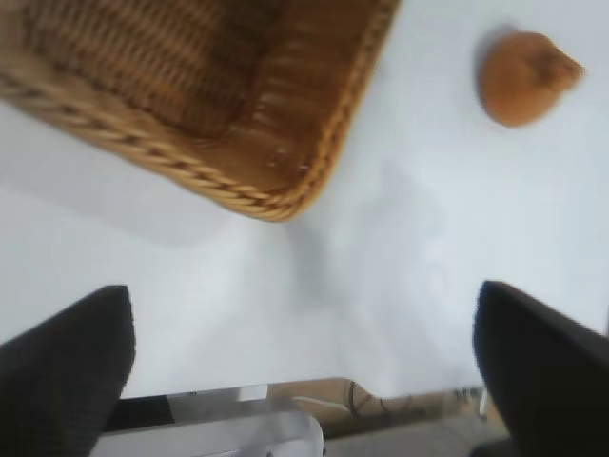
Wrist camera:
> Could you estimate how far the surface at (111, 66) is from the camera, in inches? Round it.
The surface at (111, 66) sits about 10 in away.
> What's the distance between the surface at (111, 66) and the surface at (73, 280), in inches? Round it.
Around 5 in, point to point.
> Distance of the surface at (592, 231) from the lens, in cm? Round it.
It's roughly 59 cm from the lens.
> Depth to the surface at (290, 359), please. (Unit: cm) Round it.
Around 38 cm.
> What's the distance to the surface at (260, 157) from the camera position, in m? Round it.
Roughly 0.28 m from the viewpoint.
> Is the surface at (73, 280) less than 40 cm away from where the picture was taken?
Yes.
